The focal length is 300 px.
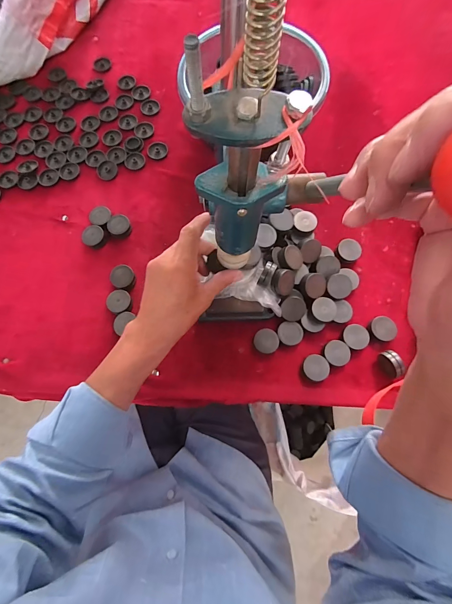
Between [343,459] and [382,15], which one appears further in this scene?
[382,15]

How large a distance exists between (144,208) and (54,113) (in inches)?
10.17

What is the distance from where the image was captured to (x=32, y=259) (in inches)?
17.01

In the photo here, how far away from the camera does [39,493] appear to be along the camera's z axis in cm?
27.3

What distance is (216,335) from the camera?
1.319 ft

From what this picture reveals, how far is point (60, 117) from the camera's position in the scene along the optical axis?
0.501 meters

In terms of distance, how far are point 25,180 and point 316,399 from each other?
1.820 feet

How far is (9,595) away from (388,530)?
29.2 cm

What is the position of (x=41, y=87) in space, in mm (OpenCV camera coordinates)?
(-337, -392, 514)

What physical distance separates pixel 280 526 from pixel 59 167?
0.658 m

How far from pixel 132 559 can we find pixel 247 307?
0.306 m

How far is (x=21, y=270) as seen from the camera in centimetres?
42.4

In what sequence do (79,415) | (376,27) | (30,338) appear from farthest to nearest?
(376,27) > (30,338) > (79,415)

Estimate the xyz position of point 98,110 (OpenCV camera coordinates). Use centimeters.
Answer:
(-22.3, -33.4, 50.0)

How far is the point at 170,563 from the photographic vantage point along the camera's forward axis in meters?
0.327

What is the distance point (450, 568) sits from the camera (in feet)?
0.708

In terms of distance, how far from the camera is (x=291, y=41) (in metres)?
0.459

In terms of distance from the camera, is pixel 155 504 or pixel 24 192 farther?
pixel 24 192

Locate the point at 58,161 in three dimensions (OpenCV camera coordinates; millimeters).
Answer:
(-280, -234, 474)

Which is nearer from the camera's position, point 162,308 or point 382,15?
point 162,308

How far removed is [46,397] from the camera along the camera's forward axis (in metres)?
0.398

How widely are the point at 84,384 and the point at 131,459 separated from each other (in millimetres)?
218

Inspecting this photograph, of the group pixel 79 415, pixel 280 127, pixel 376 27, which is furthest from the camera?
pixel 376 27
